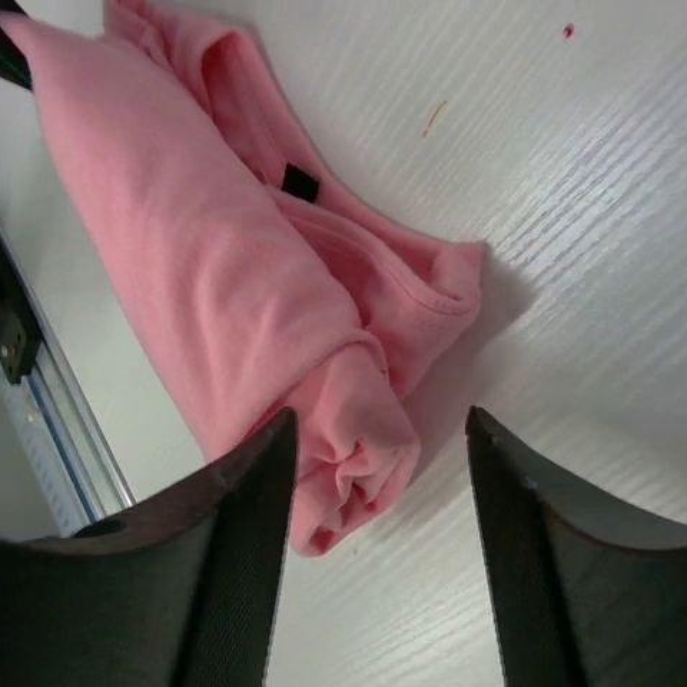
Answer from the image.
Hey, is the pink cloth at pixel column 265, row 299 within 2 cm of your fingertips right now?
no
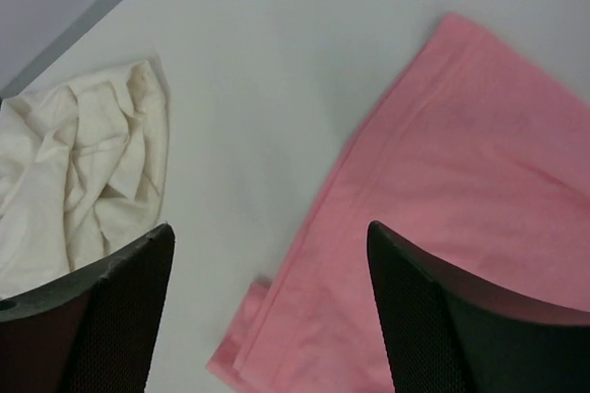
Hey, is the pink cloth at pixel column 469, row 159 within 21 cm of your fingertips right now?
yes
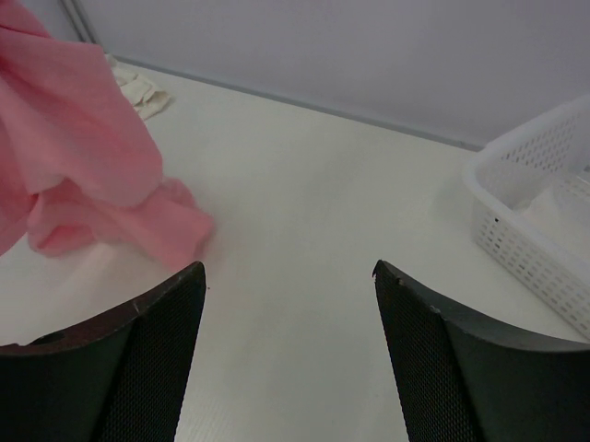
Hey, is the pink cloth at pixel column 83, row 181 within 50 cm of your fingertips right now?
yes
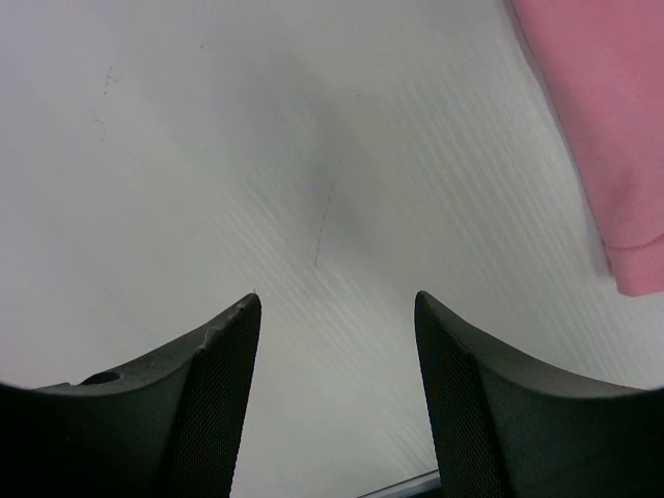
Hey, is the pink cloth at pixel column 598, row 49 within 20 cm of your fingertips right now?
yes
